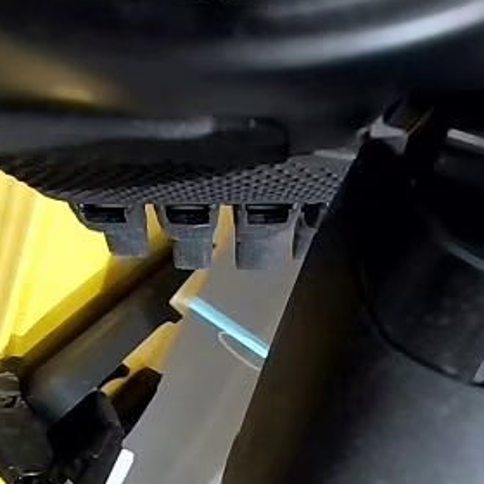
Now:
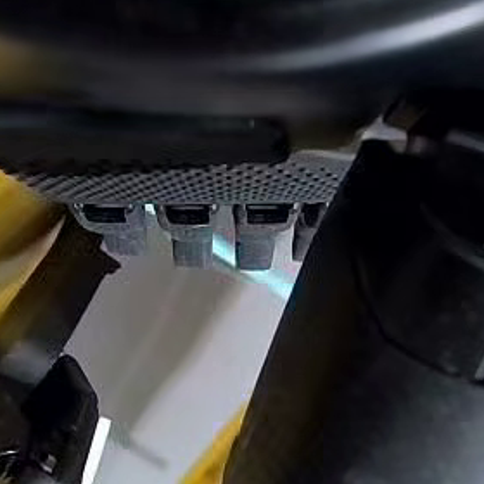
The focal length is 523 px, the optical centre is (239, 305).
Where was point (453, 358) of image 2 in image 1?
on the gripper
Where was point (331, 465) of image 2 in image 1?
on the gripper
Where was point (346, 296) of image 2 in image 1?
on the gripper
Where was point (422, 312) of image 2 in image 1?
on the gripper
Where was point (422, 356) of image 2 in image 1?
on the gripper
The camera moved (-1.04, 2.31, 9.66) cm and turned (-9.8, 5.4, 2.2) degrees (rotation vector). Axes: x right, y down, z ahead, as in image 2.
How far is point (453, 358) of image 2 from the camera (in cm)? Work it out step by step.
Same point in image 1: it moves with the camera, so can't triangulate
Estimated depth ~ 6.2 cm
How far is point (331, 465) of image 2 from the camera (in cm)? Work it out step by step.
Same point in image 1: it moves with the camera, so can't triangulate
Estimated depth ~ 7.3 cm
